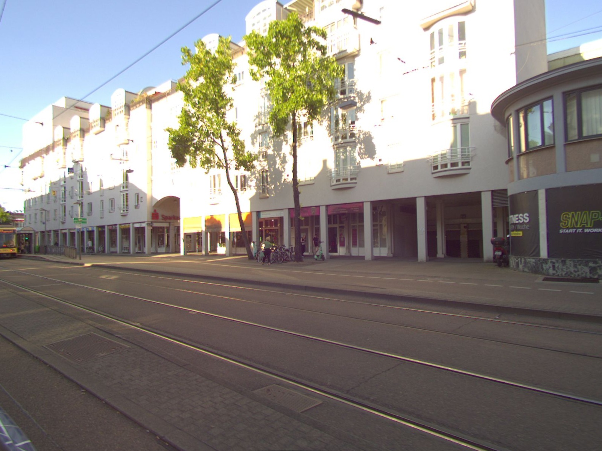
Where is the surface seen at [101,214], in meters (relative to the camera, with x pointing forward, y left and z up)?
(46.42, 25.05, 1.39)

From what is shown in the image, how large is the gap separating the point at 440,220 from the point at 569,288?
11782 mm

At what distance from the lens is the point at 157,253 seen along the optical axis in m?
43.8

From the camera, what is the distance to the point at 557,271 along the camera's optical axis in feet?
41.9

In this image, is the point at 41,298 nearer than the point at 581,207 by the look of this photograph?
Yes

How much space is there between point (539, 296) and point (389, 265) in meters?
11.4

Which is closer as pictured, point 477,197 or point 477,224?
point 477,197

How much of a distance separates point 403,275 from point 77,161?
165ft

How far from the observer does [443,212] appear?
22.9m

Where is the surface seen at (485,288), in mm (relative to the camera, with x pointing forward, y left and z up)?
(10894, -5272, -1757)

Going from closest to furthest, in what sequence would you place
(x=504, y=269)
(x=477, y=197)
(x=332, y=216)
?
(x=504, y=269)
(x=477, y=197)
(x=332, y=216)

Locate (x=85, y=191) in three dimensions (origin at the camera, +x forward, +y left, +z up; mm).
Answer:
(50114, 29262, 4429)

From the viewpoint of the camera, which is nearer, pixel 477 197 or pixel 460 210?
pixel 477 197

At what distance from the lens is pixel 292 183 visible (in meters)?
21.9

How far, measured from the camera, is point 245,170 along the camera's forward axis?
81.0ft

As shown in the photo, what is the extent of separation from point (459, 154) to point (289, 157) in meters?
11.7

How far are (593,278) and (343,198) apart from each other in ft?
45.4

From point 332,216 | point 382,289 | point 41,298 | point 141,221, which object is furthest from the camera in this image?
point 141,221

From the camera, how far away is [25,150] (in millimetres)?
69169

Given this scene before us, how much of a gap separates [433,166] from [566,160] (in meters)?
7.81

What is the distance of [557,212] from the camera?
1286 centimetres

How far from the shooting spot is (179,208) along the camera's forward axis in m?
42.2

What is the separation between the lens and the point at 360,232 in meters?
26.4
